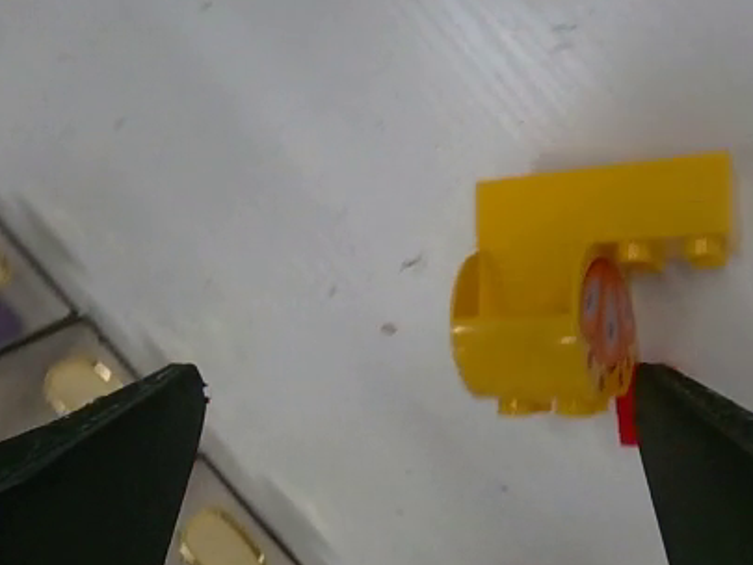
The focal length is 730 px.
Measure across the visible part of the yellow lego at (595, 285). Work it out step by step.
Actual size ≈ 5.7 cm
Edges: (581, 171), (609, 396)
Size in pixels = √((609 − 581)² + (396 − 171)²) = 227 px
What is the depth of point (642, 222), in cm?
17.4
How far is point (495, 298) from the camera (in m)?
0.183
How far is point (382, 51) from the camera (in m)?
0.221
